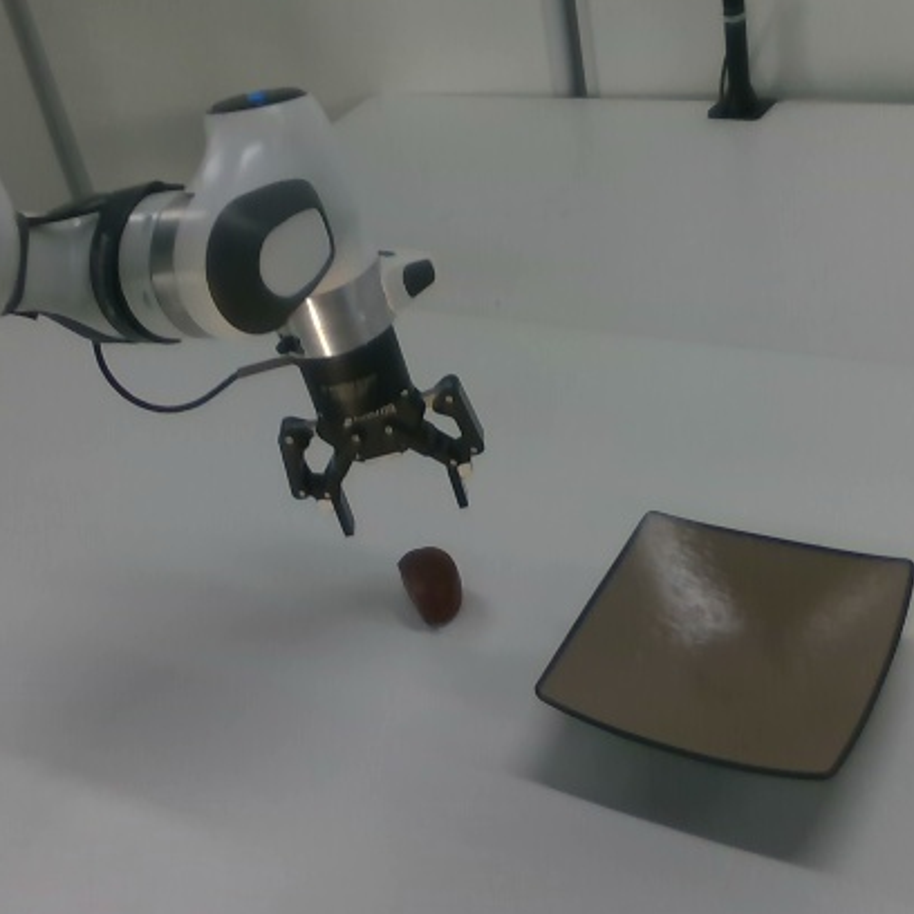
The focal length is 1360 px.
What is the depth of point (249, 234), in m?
0.82
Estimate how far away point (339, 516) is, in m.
1.04
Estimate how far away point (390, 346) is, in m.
0.97
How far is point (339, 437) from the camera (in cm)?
101.1
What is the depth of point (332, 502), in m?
1.04
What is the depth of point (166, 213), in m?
0.84
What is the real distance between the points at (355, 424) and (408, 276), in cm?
11.9
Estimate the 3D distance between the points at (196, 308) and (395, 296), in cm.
17.5
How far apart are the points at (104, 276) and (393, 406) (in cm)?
24.1
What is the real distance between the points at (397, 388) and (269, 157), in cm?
20.3
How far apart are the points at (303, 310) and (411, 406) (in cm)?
12.2
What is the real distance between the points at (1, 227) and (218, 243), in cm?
17.6
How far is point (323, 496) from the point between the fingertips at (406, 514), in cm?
6.9
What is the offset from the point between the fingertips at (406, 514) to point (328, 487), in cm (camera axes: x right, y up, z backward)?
-5.8, 2.3, 2.8
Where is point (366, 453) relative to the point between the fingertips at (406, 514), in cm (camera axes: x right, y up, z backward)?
-2.9, 4.9, 4.0
